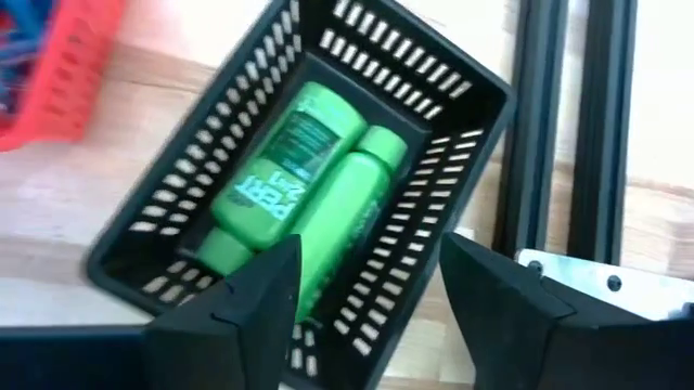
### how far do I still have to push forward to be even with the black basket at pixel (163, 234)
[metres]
0.036 metres.

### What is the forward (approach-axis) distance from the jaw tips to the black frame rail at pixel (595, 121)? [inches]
4.9 inches.

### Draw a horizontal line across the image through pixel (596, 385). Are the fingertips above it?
Yes.

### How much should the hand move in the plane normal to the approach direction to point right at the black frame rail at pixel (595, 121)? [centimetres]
Right: 14.5 centimetres, then up: 2.1 centimetres.

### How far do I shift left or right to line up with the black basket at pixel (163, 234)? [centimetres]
Left: 8.7 centimetres.

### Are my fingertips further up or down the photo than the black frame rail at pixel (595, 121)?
Down.

